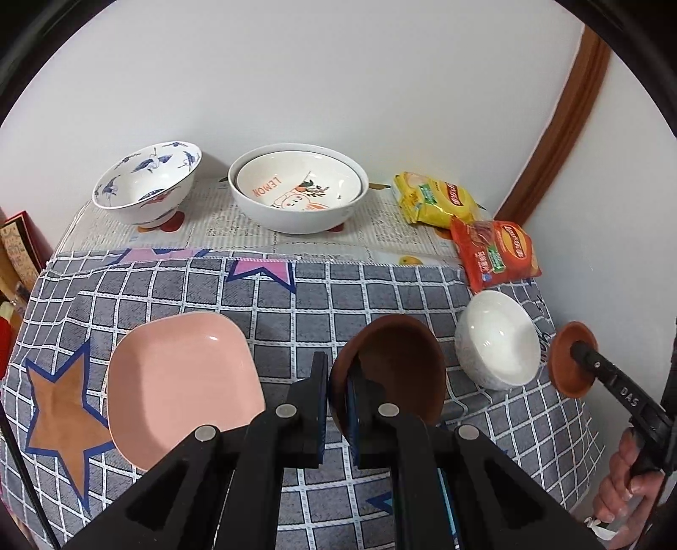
extra camera distance the blue-patterned bowl at 146,184 compared to the plain white bowl at 499,339 (centimetres) = 4
distance camera to the pink plate at 178,383 (centimetres) = 20
the dark brown bowl at 396,368 vs the spot at 386,419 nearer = spot at 386,419
spatial distance the dark brown bowl at 396,368 to the pink plate at 178,383 (centimetres) = 20
